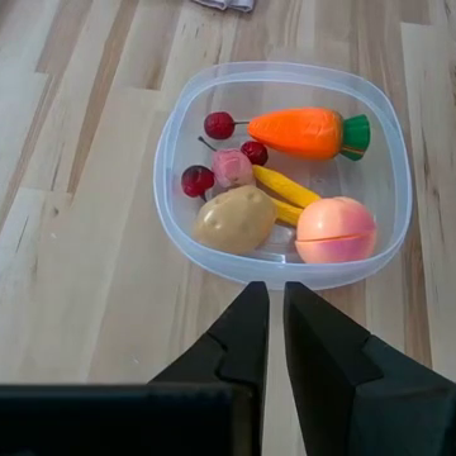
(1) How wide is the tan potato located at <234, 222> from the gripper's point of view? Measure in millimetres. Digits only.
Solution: 48
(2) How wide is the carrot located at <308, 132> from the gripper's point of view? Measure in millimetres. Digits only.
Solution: 37
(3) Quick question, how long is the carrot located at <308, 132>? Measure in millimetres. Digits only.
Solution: 90
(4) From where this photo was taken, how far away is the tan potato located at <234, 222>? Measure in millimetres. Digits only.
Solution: 272
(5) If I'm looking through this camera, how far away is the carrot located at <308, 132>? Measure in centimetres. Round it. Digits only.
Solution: 30
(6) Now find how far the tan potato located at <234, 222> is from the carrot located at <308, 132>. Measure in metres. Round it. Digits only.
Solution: 0.09
